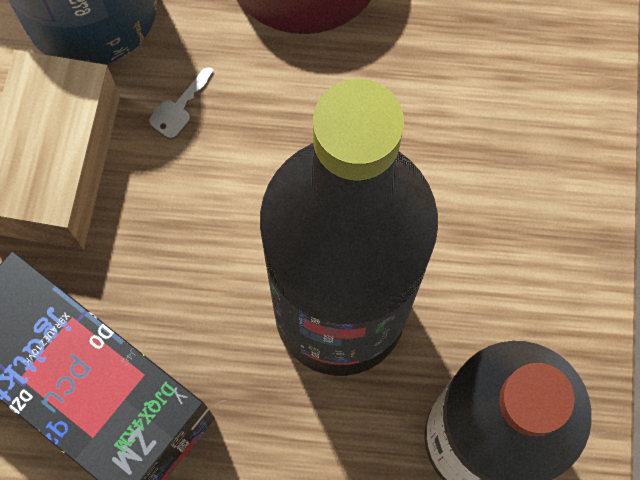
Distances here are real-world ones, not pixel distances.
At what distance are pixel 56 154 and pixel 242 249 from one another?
120mm

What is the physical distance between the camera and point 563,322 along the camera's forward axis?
668 mm

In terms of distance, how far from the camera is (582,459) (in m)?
0.65

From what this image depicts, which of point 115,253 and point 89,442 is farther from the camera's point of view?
point 115,253

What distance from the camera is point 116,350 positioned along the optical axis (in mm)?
593

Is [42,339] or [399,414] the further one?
[399,414]

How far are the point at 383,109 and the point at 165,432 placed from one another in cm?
26.5

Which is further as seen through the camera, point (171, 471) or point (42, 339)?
point (171, 471)

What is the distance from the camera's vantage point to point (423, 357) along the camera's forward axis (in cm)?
66.2

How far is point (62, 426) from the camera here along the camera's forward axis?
1.913 ft

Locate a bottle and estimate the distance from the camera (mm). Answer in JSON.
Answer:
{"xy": [509, 416], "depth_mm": 490}

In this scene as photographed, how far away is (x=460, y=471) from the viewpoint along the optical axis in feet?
1.87

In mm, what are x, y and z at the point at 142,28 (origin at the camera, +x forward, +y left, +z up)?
(697, 107, 128)

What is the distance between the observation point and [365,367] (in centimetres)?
64.7

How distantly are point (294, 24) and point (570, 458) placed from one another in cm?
31.8

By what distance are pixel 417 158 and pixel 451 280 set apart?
0.08m

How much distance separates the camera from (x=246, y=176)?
691 mm

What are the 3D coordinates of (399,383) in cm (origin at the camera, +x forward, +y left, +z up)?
(65.8, -4.5, -8.2)
